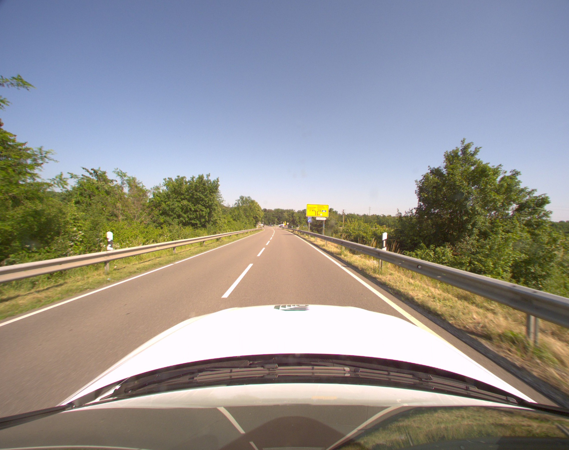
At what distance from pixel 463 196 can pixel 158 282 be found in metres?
11.9

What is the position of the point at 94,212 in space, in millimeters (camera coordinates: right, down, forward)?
(-7563, -418, 8314)

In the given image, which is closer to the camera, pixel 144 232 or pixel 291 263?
pixel 291 263

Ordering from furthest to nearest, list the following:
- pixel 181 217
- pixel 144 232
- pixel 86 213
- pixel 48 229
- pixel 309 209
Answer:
1. pixel 309 209
2. pixel 181 217
3. pixel 144 232
4. pixel 86 213
5. pixel 48 229

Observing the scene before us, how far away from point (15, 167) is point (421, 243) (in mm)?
15312

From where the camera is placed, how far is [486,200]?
9.82 m

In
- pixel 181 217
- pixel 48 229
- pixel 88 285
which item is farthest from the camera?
pixel 181 217

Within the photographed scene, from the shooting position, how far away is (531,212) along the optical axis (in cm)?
966

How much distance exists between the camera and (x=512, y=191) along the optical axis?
375 inches

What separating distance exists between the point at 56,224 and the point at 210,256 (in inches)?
213

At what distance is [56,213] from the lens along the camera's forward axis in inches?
271

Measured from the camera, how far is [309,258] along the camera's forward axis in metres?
9.34

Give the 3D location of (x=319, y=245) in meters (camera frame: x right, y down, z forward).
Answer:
(2.12, 1.53, 14.79)

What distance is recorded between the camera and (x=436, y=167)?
1193cm

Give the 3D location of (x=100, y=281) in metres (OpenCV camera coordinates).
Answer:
(-5.15, 1.57, 5.84)

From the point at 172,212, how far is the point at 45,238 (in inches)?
632

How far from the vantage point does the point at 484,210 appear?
10.3 metres

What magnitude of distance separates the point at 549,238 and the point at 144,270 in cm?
1355

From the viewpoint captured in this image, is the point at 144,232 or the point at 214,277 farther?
the point at 144,232

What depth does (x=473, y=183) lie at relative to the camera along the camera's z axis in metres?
9.41

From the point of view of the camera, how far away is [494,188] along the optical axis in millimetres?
9010

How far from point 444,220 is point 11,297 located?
51.9ft

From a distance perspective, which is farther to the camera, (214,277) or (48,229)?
(48,229)
